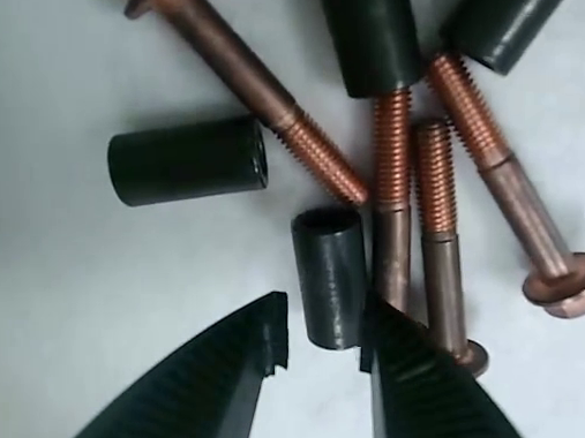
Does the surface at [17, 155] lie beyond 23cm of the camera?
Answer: no
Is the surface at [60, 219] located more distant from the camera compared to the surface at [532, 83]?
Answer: yes
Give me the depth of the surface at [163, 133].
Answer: approximately 11.8cm
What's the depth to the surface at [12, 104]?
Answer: approximately 12.9cm
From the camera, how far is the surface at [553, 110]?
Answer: approximately 12.1cm
